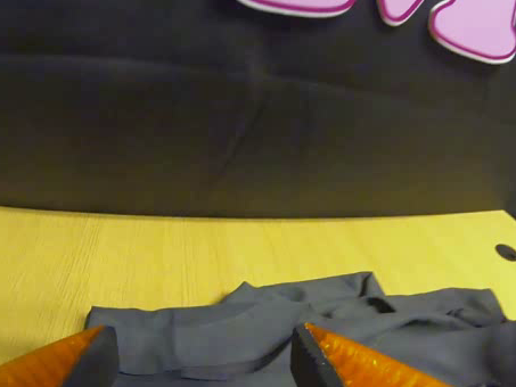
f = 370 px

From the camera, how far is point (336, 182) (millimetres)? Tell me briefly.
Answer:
459 mm, roughly.
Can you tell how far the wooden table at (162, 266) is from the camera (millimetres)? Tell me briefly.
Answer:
404 mm from the camera.
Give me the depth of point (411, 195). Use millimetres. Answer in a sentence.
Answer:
The camera is 515 mm from point (411, 195).
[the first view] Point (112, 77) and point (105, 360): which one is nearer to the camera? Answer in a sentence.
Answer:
Pretty sure it's point (105, 360).
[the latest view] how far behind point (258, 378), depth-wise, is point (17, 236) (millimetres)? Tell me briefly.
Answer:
About 105 mm.
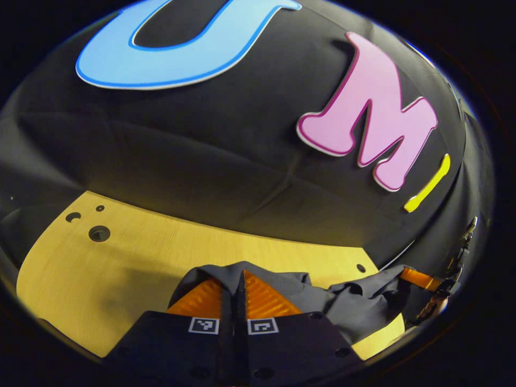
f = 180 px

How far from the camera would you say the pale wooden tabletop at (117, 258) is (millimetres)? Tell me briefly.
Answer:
Approximately 234 mm.
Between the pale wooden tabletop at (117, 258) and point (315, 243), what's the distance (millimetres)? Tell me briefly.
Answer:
Just about 560 mm.
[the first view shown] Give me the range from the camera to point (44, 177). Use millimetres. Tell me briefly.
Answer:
371 mm or so.
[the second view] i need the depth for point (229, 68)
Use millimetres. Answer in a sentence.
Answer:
It's 162 mm away.
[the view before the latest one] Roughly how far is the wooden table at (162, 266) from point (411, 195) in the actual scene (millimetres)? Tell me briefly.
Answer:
approx 370 mm
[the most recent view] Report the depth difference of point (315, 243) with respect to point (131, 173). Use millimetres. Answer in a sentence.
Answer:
My estimate is 275 mm.
